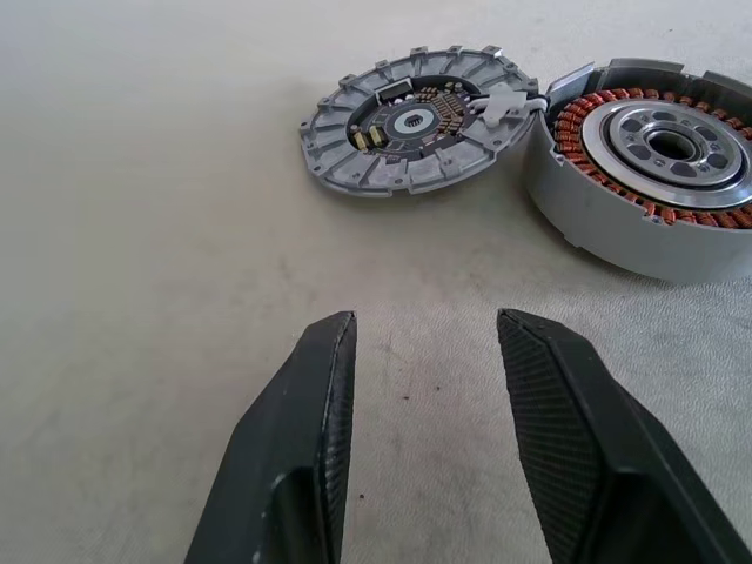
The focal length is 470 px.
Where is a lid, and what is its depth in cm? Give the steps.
Position in the image: (414, 126)
Endpoints: (307, 164), (532, 78)
Size in pixels = √((532 − 307)² + (164 − 78)²) = 241 px
True size ≈ 8.4 cm
Distance = focal length × true size / size in pixels = 470 × 8.4 / 241 = 16.4 cm
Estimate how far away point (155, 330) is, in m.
0.13
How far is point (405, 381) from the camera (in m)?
0.12
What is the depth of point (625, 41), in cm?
24.0
